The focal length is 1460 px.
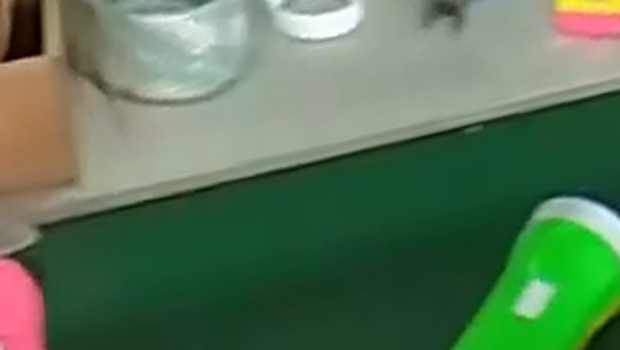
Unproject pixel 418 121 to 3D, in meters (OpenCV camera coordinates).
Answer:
(0.056, -0.028, 0.755)

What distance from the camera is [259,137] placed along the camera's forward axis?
0.743 m

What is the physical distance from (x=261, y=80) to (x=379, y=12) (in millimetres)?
92

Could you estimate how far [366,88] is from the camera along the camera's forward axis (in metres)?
0.769

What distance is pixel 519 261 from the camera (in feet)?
2.039

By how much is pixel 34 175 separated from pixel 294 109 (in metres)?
0.133

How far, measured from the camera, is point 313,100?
2.485 ft

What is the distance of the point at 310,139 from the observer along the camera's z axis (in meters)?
0.736

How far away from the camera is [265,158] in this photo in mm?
741

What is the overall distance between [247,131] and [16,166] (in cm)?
11.5

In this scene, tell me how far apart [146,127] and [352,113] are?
0.344ft

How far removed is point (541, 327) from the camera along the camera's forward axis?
58.5 cm

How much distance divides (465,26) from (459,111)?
0.222 feet

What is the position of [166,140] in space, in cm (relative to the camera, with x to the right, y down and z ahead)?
(-7.2, -1.7, 75.3)

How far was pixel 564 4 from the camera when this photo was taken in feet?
2.598

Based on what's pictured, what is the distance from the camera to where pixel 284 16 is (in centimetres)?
81.2

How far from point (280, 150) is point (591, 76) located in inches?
6.93

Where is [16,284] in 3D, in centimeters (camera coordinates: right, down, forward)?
(-11.9, 4.5, 61.1)
